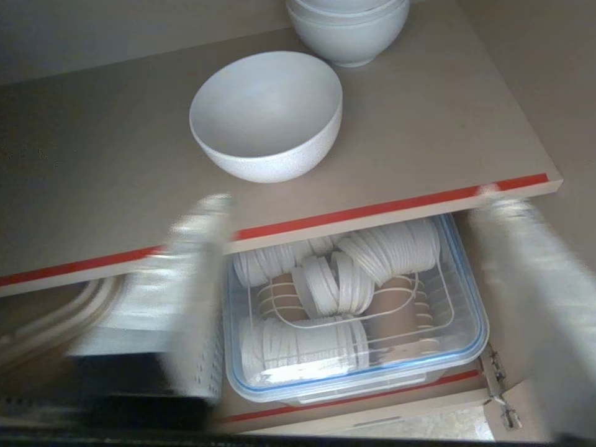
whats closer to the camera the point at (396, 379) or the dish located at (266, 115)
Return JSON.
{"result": "dish located at (266, 115)"}
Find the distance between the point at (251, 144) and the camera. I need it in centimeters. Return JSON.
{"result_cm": 33.8}
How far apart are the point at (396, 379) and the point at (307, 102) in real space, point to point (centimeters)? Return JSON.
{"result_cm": 31.1}
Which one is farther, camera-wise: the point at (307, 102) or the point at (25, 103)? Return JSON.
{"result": "point at (25, 103)"}
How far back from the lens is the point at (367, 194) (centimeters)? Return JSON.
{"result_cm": 31.6}
